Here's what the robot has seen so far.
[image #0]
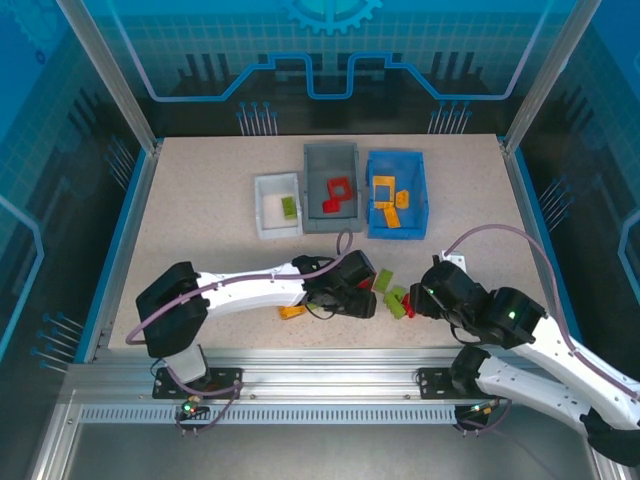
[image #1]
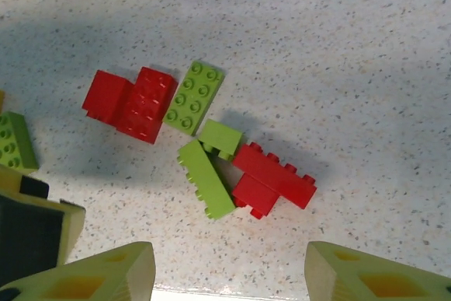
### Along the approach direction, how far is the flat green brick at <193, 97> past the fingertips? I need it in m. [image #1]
about 0.194 m

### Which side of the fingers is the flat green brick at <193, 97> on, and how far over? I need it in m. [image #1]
0.030 m to the left

